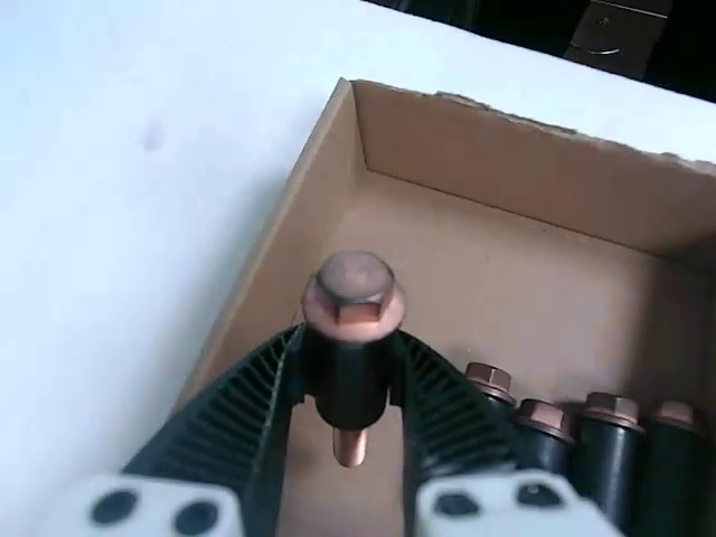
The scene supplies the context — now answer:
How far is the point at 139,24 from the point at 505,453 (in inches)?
11.81

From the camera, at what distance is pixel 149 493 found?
74 millimetres

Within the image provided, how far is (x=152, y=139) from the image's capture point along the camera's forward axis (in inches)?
9.73

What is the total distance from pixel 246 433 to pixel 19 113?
0.829 ft

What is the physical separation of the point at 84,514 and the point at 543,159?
167mm

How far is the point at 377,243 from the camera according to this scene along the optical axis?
214mm

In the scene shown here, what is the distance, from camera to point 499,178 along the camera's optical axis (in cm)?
19.7

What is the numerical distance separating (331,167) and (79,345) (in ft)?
0.40

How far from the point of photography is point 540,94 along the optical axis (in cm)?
24.7

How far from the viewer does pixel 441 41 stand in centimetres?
26.7

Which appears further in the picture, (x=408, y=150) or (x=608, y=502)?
(x=408, y=150)

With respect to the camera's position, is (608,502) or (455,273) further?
(455,273)

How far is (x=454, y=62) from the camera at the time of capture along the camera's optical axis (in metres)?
0.26

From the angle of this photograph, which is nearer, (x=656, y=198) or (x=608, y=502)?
(x=608, y=502)

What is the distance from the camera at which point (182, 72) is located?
0.27 meters

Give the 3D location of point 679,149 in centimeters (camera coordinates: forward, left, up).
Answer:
(22.9, -14.1, 5.4)

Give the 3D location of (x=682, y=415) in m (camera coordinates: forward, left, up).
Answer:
(0.159, -0.099, -0.046)

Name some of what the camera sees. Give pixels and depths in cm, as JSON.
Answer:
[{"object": "box", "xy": [503, 169], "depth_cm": 19.2}, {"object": "bolt", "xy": [355, 297], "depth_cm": 10.4}, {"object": "sleeve", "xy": [346, 397], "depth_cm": 12.4}]
